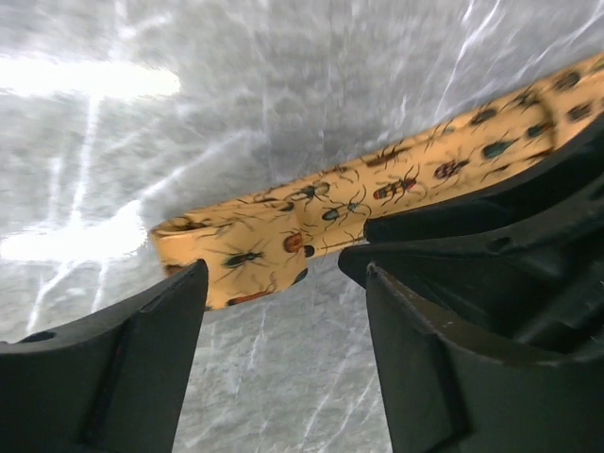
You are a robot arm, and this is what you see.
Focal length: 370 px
depth to pixel <214, 25> ... 19.6 centimeters
farther item, pixel <448, 288> vs pixel <160, 229> ... Pixel <160, 229>
pixel <513, 54> z distance from camera ... 24.5 centimeters
